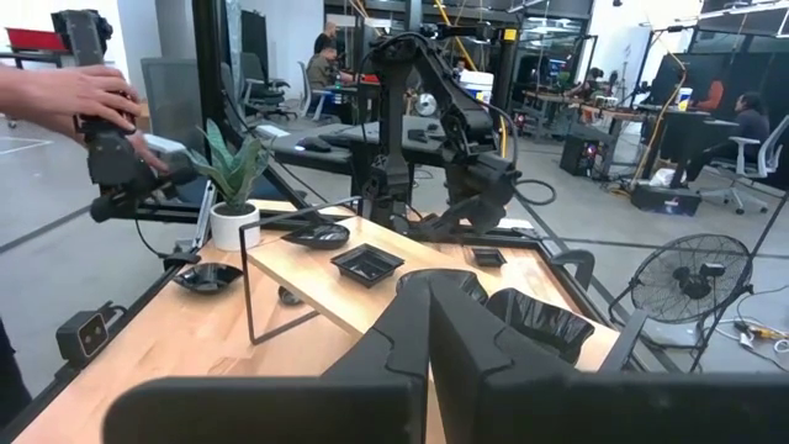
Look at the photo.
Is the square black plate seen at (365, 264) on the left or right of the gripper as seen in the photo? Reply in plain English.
For the square black plate seen at (365, 264), it's left.

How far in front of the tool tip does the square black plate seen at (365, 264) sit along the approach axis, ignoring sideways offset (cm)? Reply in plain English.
Around 31.5 centimeters to go.

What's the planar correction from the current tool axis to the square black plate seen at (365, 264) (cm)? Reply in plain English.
The sideways and vertical offset from the gripper's axis to the square black plate seen at (365, 264) is 4.1 centimeters to the left and 14.7 centimeters down.

